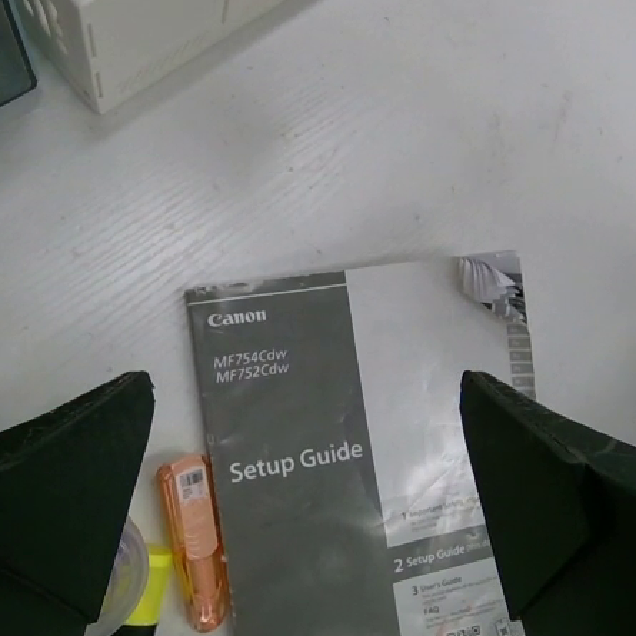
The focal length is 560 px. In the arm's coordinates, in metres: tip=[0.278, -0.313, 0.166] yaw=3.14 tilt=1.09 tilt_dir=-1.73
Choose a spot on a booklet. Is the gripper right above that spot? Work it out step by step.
Booklet: at (413, 349)
Spot straight below the gripper: (231, 401)
Error right in the image ≈ 0.099 m
Error up in the image ≈ 0.028 m
Image right, in the arm's axes = (cos(yaw), sin(yaw)) = (cos(3.14), sin(3.14)) = (-1.000, 0.002)
Image up, in the arm's axes = (-sin(yaw), cos(yaw)) = (-0.002, -1.000)
Move = error right × image right + error up × image up = 0.099 × (-1.000, 0.002) + 0.028 × (-0.002, -1.000) = (-0.099, -0.028) m
New position = tip + move = (0.278, -0.313) + (-0.099, -0.028) = (0.179, -0.341) m
Length of the move = √((-0.099)² + (-0.028)²) = 0.103 m
Lined up (within 0.02 m)? 0.103 ≥ 0.02, so no
